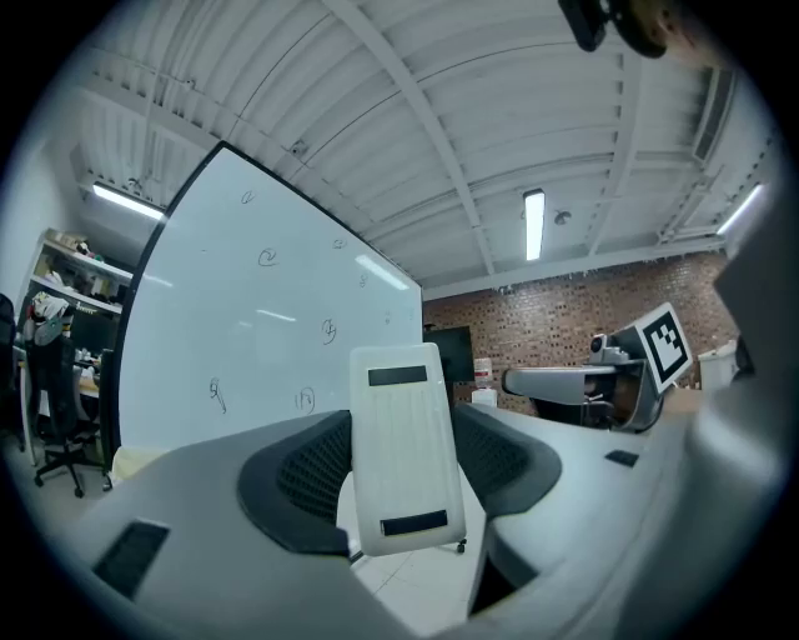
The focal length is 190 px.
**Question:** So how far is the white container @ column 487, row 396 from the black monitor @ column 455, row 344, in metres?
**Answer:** 0.848 metres or so.

